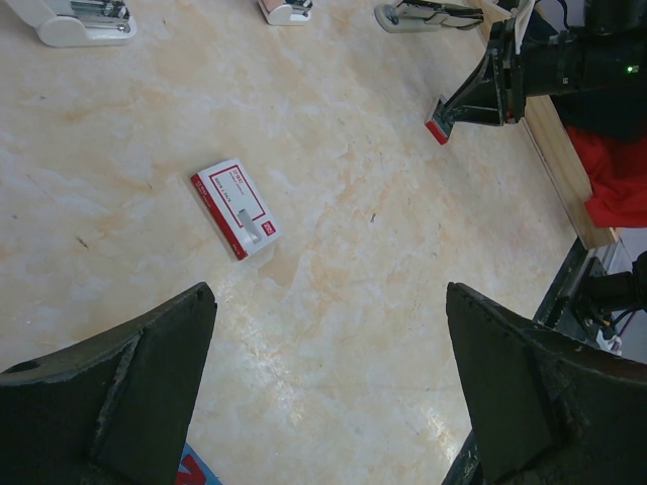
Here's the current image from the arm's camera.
1. I'd like the real length of the small red-edged box, please.
6.8 cm
2. Could you tell me the width of the small red-edged box?
4.0 cm
